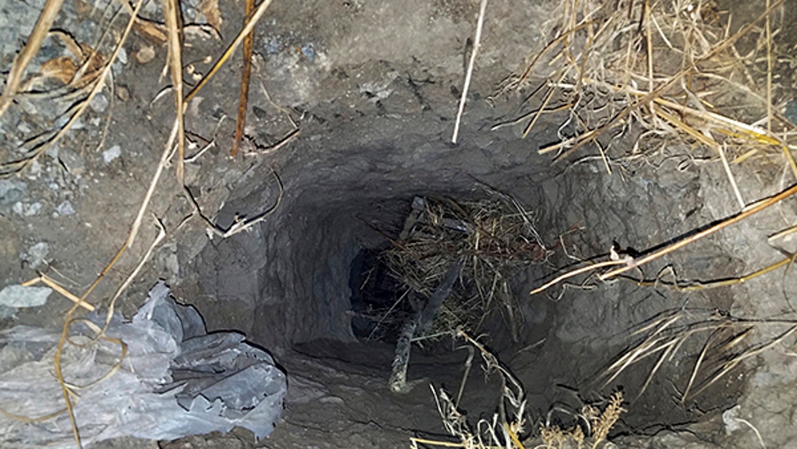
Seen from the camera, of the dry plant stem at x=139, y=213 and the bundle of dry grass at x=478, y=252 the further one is the bundle of dry grass.
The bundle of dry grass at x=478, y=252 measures 0.359 m across.
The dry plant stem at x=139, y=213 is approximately 0.005 m in width.
